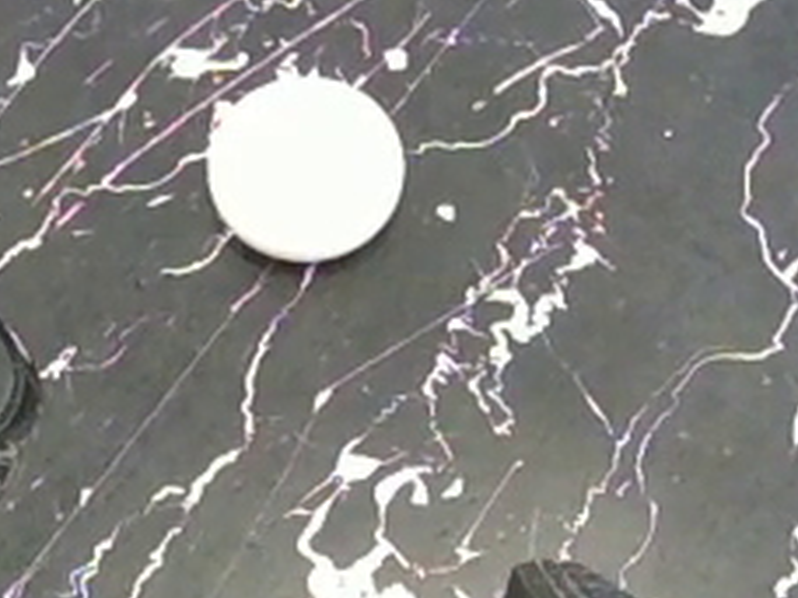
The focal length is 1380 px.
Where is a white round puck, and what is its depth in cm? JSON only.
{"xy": [309, 166], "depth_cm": 34.6}
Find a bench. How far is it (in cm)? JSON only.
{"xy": [768, 351], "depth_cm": 34.1}
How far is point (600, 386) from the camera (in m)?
0.34
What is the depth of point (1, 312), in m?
0.36
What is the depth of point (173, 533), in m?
0.33
